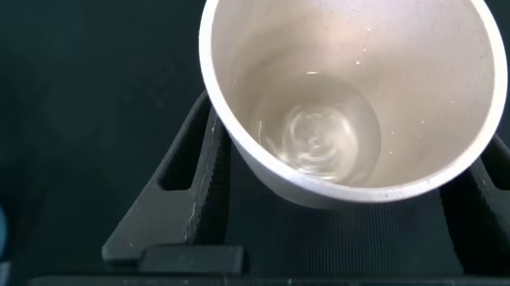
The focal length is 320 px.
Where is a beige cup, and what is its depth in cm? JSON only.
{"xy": [354, 60], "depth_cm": 12.9}
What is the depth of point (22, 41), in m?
0.191
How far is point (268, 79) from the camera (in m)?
0.133
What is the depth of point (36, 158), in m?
0.169
